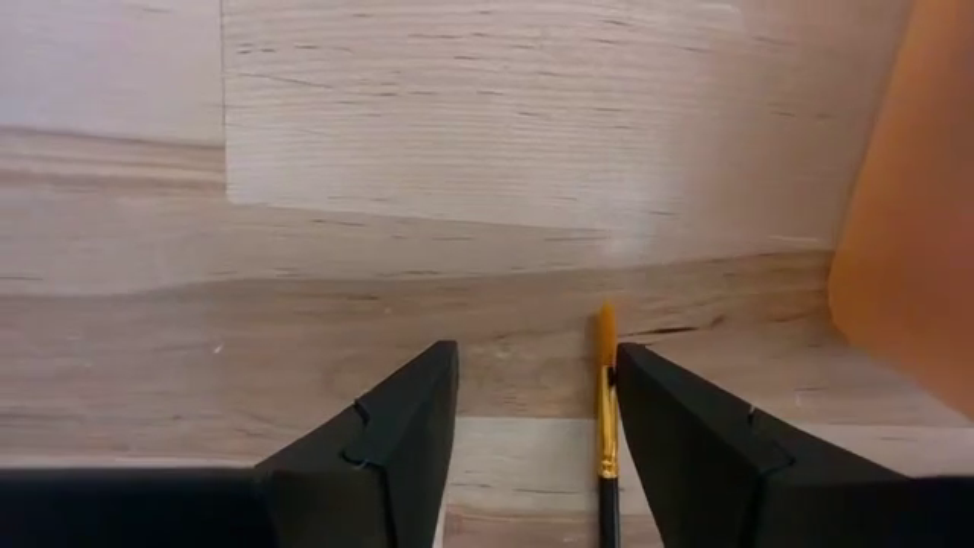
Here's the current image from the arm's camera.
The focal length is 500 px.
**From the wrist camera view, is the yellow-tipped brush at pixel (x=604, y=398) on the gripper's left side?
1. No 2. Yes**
1.

